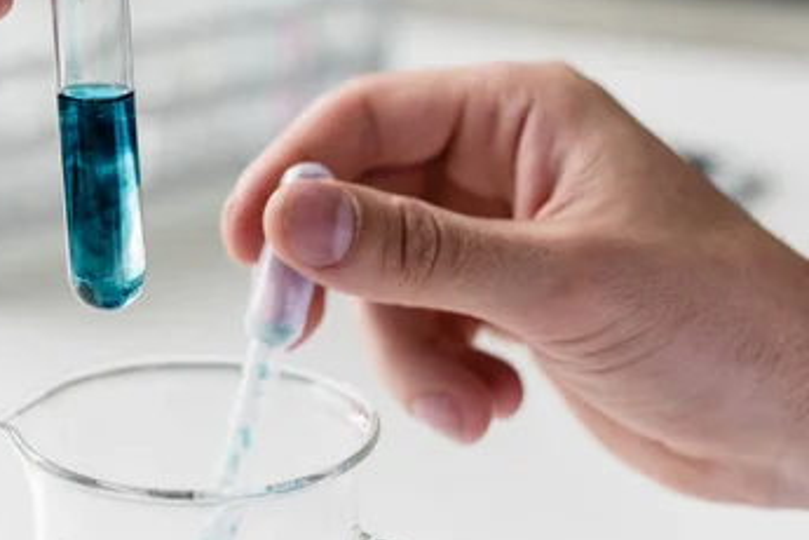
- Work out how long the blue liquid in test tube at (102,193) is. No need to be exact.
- close to 0.05 m
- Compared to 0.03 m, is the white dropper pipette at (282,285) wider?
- No.
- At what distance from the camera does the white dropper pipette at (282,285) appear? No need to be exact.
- About 0.69 m.
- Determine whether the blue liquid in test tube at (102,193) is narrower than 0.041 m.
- Yes.
